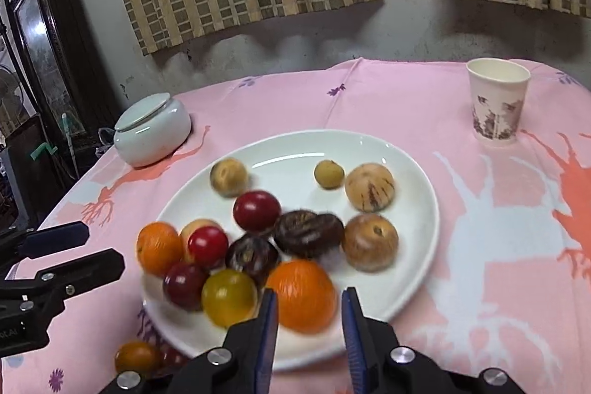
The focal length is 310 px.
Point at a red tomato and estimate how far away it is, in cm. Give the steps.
Position in the image: (208, 243)
Opposite edges: (200, 265), (214, 226)
Apparent size = √((214 - 200)² + (265 - 226)²) = 41 px
Real size ≈ 3.1 cm
Distance = focal length · real size / apparent size = 310 · 3.1 / 41 = 23.4 cm
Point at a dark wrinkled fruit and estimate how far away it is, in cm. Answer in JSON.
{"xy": [306, 234], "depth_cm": 20.2}
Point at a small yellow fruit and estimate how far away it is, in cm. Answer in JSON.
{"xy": [328, 173], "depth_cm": 28.7}
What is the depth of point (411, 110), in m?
0.367
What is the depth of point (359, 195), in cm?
25.1
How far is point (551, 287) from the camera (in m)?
0.169
